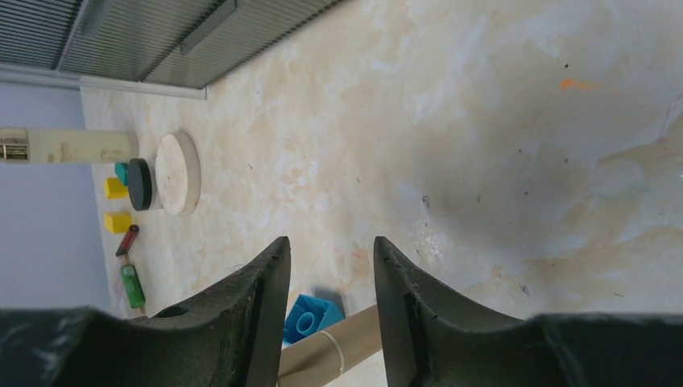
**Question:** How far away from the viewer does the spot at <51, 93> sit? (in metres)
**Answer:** 0.722

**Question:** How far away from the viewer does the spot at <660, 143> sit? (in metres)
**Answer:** 0.107

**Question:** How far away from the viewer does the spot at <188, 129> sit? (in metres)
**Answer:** 0.353

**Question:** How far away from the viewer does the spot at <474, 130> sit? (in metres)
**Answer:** 0.148

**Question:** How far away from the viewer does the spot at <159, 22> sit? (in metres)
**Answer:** 0.186

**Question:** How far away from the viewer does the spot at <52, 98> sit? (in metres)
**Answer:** 0.719

